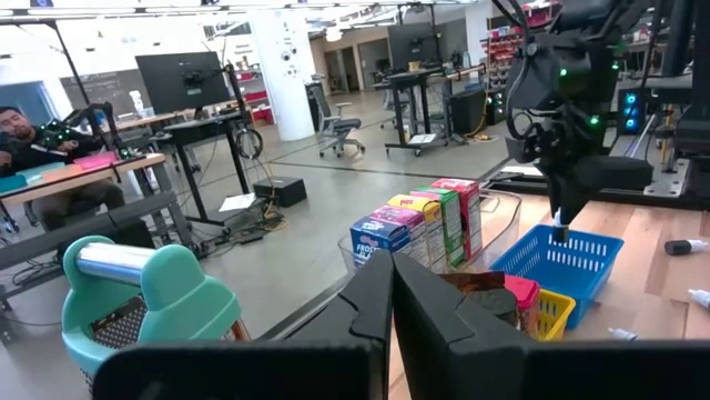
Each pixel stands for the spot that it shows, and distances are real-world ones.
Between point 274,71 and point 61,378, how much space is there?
353.6 centimetres

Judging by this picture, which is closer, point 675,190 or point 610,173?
point 610,173

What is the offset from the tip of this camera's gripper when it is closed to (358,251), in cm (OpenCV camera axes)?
(-0.9, 4.3, 36.2)

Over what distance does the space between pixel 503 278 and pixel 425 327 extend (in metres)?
0.296

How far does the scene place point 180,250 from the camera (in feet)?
0.688

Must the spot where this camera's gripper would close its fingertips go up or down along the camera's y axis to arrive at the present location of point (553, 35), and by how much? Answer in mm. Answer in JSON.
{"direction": "up", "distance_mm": 192}

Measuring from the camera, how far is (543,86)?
14.22 inches

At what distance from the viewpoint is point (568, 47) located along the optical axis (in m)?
0.355

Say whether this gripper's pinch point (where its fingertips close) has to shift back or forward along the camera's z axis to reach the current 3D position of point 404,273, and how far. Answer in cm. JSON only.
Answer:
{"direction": "back", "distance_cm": 2.1}

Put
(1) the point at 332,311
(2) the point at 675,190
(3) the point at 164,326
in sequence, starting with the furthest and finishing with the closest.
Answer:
(2) the point at 675,190 → (3) the point at 164,326 → (1) the point at 332,311

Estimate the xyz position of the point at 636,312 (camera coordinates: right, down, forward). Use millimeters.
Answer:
(310, 121, 396)

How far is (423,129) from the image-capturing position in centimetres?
427.4

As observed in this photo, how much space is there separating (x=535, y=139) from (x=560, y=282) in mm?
208

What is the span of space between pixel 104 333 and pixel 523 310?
13.93 inches

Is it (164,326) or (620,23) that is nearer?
(164,326)

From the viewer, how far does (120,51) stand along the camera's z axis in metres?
3.480

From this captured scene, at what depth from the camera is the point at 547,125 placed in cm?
37.9

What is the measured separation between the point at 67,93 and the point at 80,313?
419.5 cm

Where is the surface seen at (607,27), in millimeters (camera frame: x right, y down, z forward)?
(247, -175, 352)

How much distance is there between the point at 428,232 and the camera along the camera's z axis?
501 mm

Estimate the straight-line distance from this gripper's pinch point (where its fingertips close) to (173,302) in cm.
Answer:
16.0

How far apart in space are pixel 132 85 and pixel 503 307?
4230 millimetres

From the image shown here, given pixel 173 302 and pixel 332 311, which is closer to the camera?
pixel 332 311

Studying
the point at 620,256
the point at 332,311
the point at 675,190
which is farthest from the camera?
the point at 675,190

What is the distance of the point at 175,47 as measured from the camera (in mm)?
3755

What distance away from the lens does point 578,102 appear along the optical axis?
373mm

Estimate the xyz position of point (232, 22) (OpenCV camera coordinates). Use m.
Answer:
(-1.412, -2.032, 4.010)
